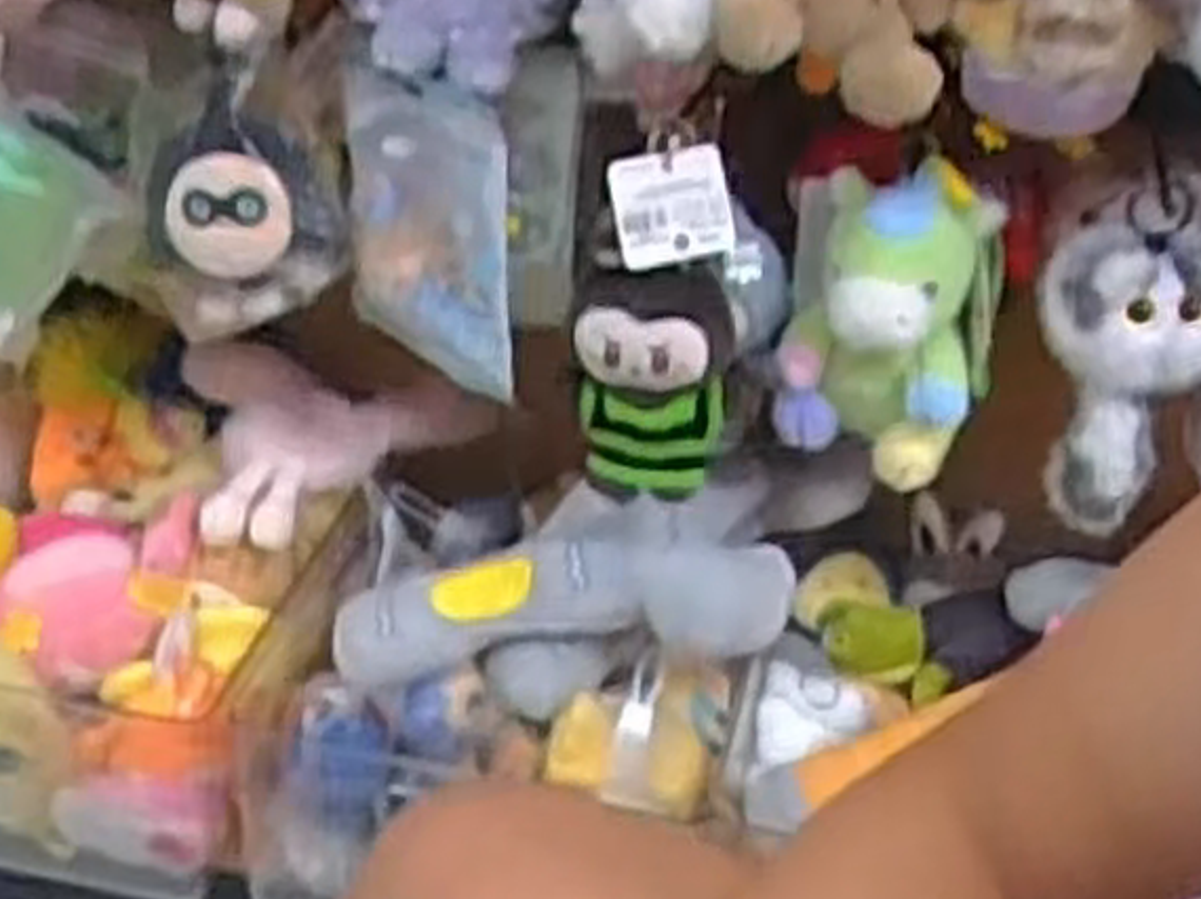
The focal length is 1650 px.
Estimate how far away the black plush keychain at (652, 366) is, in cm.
83.0
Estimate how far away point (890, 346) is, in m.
0.793
